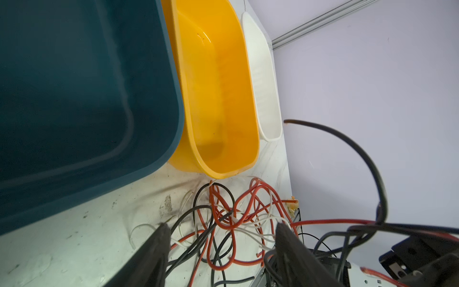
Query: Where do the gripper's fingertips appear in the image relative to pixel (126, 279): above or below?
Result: Above
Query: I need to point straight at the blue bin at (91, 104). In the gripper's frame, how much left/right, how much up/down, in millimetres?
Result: left: 113 and up: 52
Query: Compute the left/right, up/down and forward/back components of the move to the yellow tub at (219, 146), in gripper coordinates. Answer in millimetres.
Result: left: 8, down: 46 and forward: 189
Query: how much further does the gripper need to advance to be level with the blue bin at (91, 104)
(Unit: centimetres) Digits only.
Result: 7.7
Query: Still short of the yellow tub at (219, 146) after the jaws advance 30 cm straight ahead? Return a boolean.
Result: False
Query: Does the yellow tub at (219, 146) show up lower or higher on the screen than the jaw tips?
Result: Higher
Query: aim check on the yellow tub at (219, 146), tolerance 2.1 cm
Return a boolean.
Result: False
